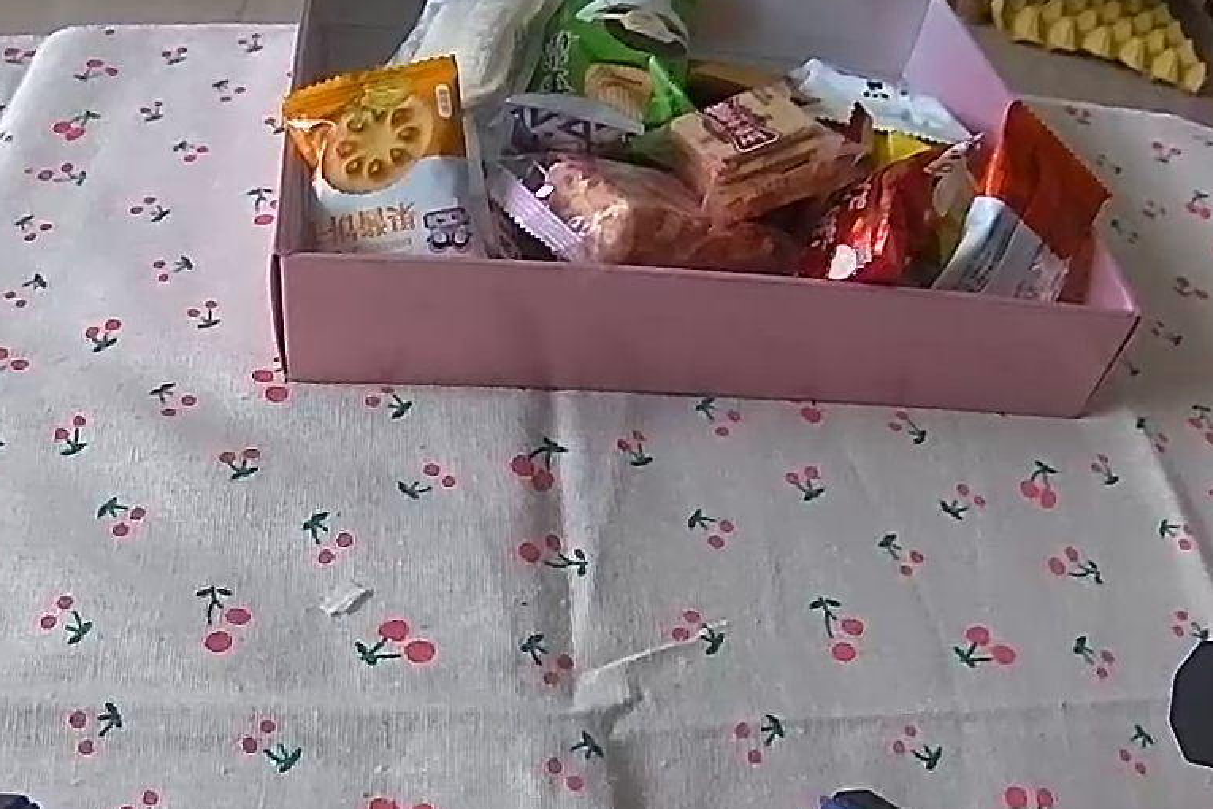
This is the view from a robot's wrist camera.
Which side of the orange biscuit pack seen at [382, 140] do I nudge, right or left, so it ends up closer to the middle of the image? left
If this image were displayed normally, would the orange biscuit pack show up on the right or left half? left
